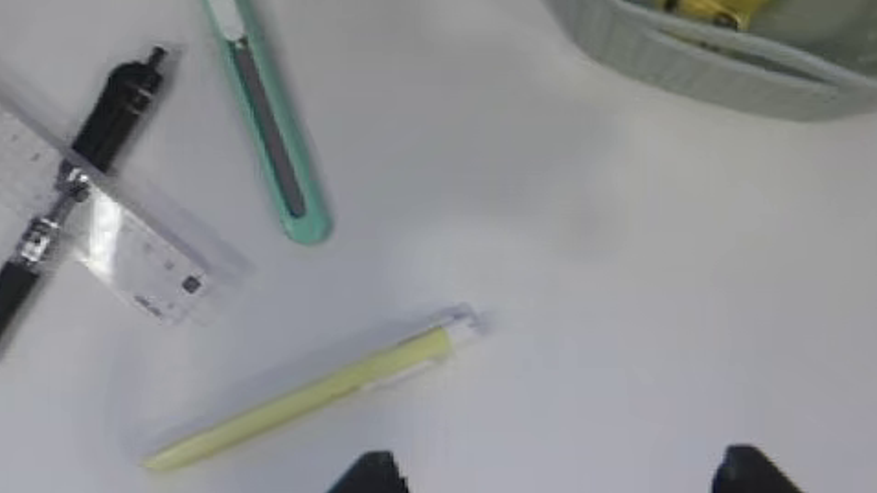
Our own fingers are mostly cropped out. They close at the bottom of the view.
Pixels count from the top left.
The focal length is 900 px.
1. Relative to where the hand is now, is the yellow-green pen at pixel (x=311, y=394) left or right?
left
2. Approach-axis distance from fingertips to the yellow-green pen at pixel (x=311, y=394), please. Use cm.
approx. 18.5 centimeters
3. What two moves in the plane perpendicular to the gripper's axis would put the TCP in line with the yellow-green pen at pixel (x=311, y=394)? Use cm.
left by 8.5 centimeters and down by 9.9 centimeters
